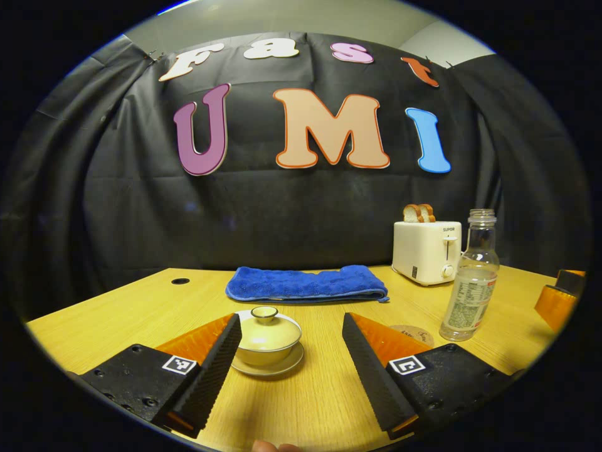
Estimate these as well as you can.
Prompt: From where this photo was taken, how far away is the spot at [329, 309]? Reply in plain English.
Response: The spot at [329, 309] has a depth from the camera of 32.9 centimeters.

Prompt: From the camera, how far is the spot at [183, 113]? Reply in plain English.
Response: The spot at [183, 113] is at a depth of 49.2 centimeters.

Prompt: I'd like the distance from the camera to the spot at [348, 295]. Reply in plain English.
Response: The spot at [348, 295] appears at a camera distance of 35.1 centimeters.

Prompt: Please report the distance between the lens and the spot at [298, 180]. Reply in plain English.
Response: The spot at [298, 180] is at a depth of 54.8 centimeters.

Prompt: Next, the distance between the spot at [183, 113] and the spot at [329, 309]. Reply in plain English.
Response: Measured in 3D, the distance from the spot at [183, 113] to the spot at [329, 309] is 77.3 centimeters.

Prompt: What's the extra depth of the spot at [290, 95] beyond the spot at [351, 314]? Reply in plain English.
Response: In this image, the spot at [290, 95] is behind the spot at [351, 314] by roughly 36.2 centimeters.

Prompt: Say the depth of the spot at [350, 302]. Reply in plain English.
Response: The camera sees the spot at [350, 302] at a depth of 35.1 centimeters.

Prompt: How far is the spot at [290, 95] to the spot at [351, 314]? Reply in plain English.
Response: The spot at [351, 314] lies at a distance from the spot at [290, 95] of about 65.7 centimeters.

